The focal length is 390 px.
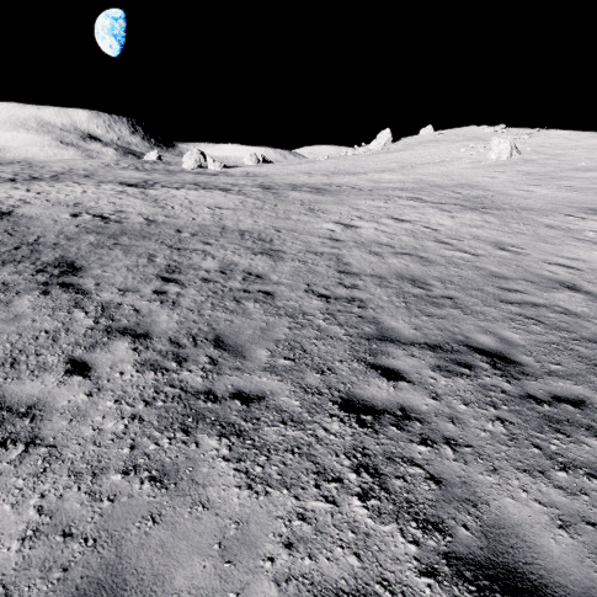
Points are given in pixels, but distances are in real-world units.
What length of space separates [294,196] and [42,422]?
2365 cm

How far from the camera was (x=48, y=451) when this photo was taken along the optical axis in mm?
3800

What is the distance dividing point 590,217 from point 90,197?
2652cm

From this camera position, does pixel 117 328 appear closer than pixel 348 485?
No

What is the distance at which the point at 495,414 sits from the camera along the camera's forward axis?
4.54 metres

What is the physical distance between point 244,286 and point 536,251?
10.5 meters

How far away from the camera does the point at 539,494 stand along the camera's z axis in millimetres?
3385

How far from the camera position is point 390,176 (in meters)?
40.1

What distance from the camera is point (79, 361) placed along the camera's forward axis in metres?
5.45

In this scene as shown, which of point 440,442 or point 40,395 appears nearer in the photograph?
point 440,442

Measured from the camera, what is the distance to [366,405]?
4.64m

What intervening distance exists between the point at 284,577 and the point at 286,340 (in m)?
3.86

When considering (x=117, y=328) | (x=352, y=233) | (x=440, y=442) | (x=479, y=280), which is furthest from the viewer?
(x=352, y=233)

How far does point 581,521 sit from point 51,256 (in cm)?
1196

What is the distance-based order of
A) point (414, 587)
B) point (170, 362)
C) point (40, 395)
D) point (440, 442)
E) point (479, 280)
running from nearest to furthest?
point (414, 587) → point (440, 442) → point (40, 395) → point (170, 362) → point (479, 280)

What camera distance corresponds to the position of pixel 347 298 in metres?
8.44

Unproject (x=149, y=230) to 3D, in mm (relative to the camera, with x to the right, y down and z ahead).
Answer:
(-5327, -2437, 14650)

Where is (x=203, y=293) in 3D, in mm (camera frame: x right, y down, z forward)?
(-1952, -100, 8370)

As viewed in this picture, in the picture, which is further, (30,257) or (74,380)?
(30,257)

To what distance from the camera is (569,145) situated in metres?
42.7

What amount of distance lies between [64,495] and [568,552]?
3996 mm

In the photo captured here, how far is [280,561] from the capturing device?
277 cm

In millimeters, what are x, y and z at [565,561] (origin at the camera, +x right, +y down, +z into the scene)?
(1990, 1960, 2772)
